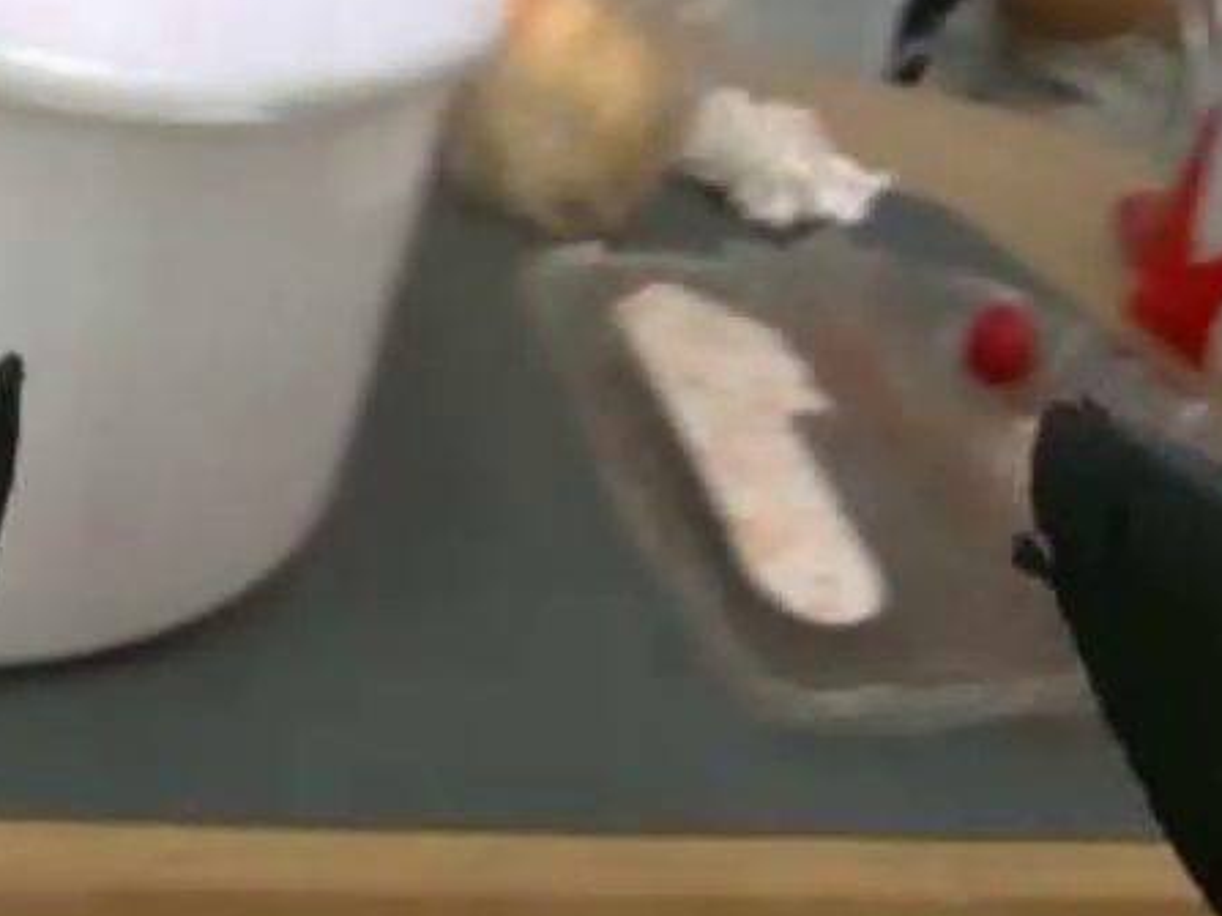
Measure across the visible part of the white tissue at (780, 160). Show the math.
True span ~ 4.9 cm
Edge pixels: (737, 212), (816, 118)
Apparent span = sqrt((816 - 737)**2 + (212 - 118)**2) = 123 px
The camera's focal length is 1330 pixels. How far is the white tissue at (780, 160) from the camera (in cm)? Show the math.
Distance from the camera = focal length * true span / apparent span = 1330 * 4.9 / 123 = 53.0 cm
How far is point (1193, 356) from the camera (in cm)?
58.0
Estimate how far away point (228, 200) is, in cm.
22.2
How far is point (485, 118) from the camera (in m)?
0.476
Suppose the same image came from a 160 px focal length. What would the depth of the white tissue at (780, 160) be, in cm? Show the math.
Distance from the camera = focal length * true span / apparent span = 160 * 4.9 / 123 = 6.4 cm
